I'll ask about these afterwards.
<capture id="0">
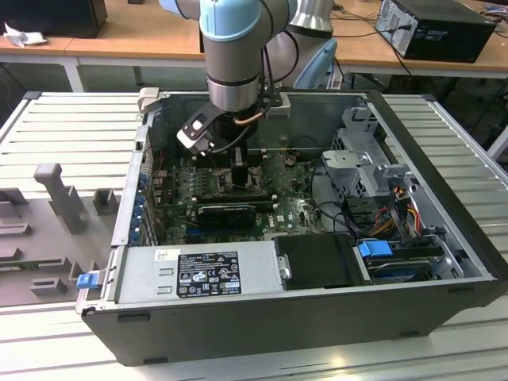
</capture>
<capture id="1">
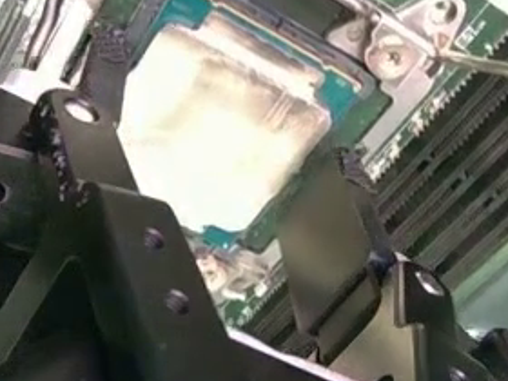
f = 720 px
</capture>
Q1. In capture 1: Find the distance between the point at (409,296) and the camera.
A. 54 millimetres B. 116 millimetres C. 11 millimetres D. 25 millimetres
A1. B

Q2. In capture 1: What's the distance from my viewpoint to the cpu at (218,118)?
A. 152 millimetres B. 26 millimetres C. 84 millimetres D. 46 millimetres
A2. A

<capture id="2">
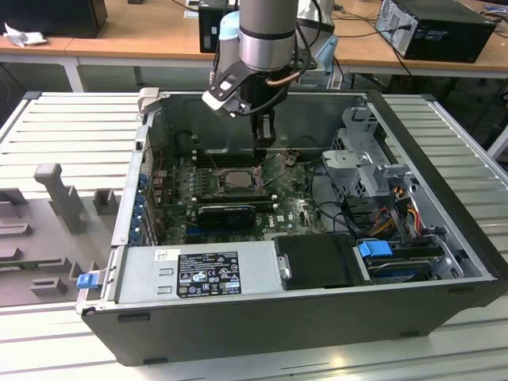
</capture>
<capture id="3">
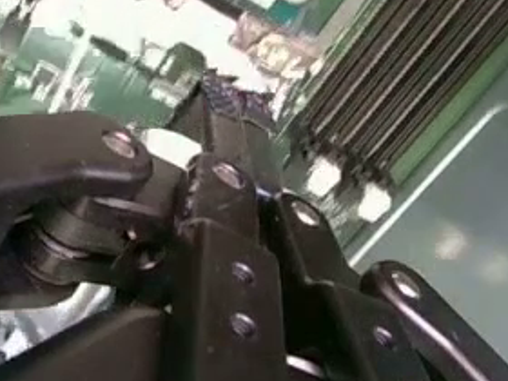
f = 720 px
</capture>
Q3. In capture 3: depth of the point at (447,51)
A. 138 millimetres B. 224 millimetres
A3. B

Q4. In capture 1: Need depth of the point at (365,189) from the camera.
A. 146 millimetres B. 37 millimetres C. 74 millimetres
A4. A

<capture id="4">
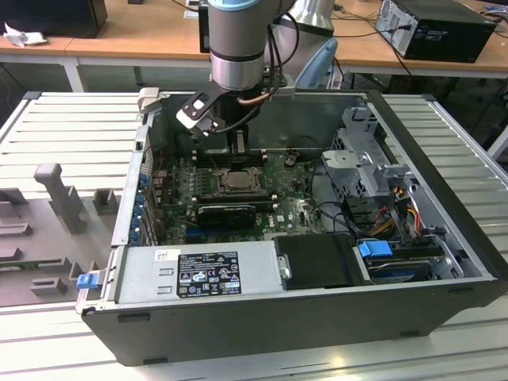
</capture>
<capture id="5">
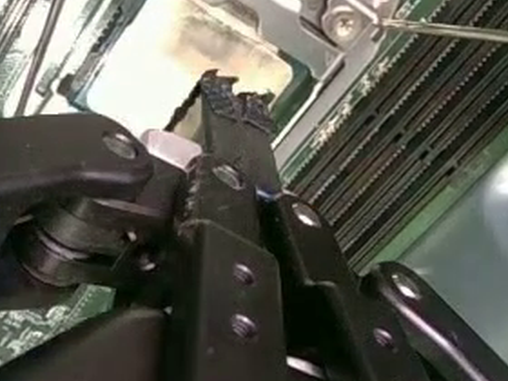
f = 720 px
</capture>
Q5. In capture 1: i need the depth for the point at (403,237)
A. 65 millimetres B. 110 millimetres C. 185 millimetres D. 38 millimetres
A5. C

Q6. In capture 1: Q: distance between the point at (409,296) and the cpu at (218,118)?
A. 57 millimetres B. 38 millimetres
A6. A

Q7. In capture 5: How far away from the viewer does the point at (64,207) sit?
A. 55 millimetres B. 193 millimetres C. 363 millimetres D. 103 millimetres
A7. D

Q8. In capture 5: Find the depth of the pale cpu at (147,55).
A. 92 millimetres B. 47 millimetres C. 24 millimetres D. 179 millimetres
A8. D

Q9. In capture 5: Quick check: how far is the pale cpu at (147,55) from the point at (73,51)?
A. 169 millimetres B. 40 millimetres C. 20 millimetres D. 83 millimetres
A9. C

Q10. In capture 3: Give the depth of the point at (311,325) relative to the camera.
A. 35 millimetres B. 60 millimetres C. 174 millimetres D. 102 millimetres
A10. D

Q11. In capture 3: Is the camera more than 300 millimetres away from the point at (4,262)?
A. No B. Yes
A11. A

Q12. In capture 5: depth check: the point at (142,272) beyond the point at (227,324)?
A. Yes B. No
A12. A

